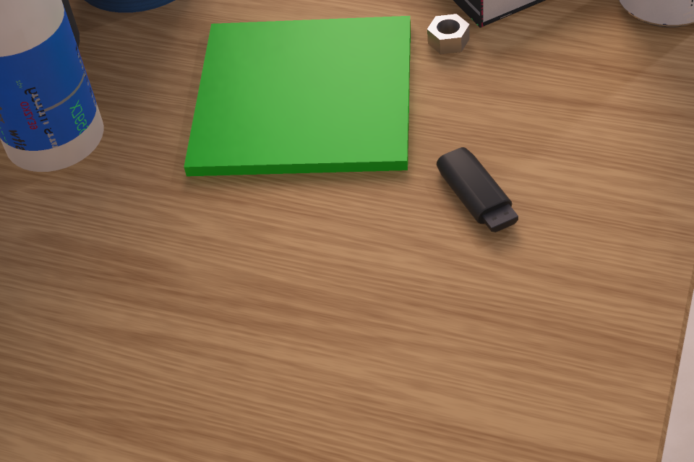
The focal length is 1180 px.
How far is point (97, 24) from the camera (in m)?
0.662
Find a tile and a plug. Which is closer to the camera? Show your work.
Tile: pixel (303, 97), depth ~ 59.8 cm
Plug: pixel (477, 189), depth ~ 54.1 cm
Depths: 54.1 < 59.8
Closer: plug
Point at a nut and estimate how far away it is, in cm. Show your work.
Pixel: (448, 34)
Edges: (427, 36), (469, 31)
Size in pixels = sqrt((469 - 427)**2 + (36 - 31)**2) = 42 px
Real size ~ 2.2 cm
Distance from the camera = focal length * real size / size in pixels = 1180 * 2.2 / 42 = 61.8 cm
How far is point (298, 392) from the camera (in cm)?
49.0
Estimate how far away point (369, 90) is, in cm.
59.7
